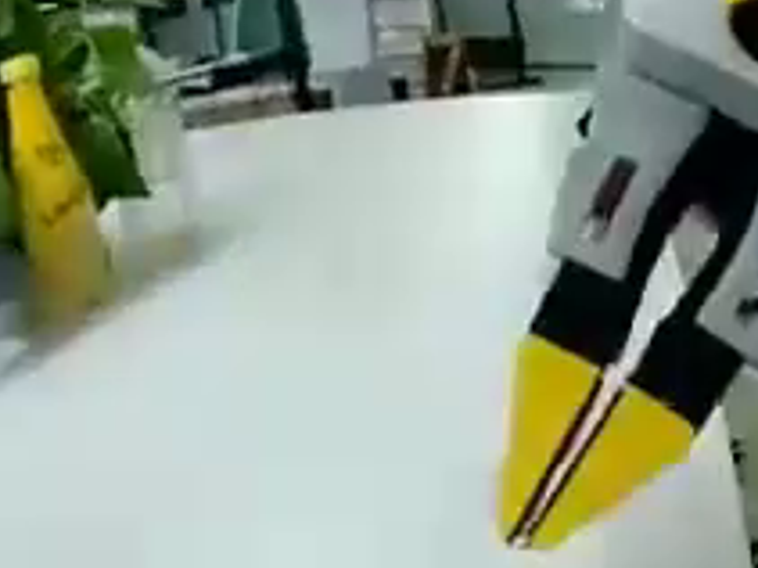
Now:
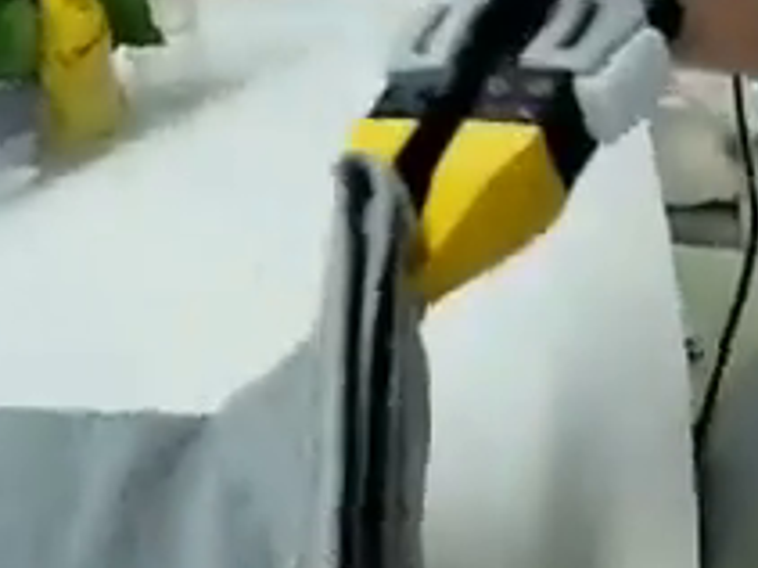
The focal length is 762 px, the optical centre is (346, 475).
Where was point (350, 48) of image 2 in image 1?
[359, 185]
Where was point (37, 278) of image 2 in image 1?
[15, 476]
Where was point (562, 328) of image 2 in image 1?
hidden
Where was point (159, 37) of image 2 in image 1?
[145, 188]
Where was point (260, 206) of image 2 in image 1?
[258, 378]
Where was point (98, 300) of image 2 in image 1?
[77, 504]
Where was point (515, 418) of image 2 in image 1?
out of view
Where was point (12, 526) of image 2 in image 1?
out of view
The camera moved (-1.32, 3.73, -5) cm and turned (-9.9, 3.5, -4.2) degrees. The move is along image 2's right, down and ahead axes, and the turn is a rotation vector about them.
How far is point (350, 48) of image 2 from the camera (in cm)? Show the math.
Same point in image 1: (359, 185)
Lens distortion: too large to triangulate
Estimated depth ≈ 80.3 cm
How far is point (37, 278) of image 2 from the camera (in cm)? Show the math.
Same point in image 1: (15, 476)
Lens distortion: too large to triangulate
Estimated depth ≈ 39.6 cm
